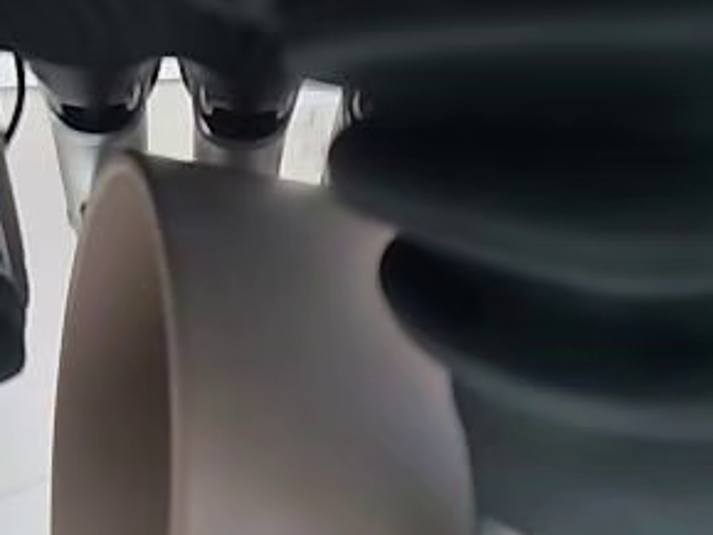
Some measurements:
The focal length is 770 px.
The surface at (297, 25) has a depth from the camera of 0.067m.
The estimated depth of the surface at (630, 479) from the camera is 0.066m.
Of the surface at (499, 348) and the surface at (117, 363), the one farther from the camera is the surface at (117, 363).
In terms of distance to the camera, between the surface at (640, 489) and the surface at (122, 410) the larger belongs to the surface at (122, 410).
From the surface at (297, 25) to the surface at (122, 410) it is 0.100m.
